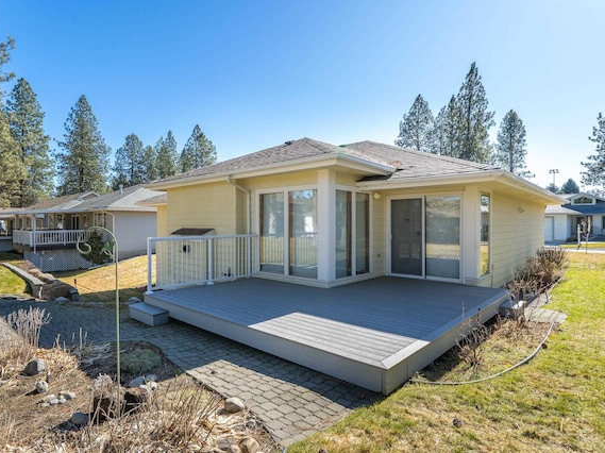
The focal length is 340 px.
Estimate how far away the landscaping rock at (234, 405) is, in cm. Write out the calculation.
Edge pixels: (223, 406), (245, 406)
Real span ~ 19.3 cm
Span in the image = 245 - 223 = 22 px
Depth = focal length * real span / span in the image = 340 * 19.3 / 22 = 298.3 cm
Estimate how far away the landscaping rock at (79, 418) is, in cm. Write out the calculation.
Edge pixels: (68, 420), (89, 420)
Real span ~ 16.5 cm
Span in the image = 89 - 68 = 21 px
Depth = focal length * real span / span in the image = 340 * 16.5 / 21 = 267.1 cm
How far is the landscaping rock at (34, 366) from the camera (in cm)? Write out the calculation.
Edge pixels: (23, 371), (46, 364)
Real span ~ 26.5 cm
Span in the image = sqrt((46 - 23)**2 + (371 - 364)**2) = 24 px
Depth = focal length * real span / span in the image = 340 * 26.5 / 24 = 375.4 cm
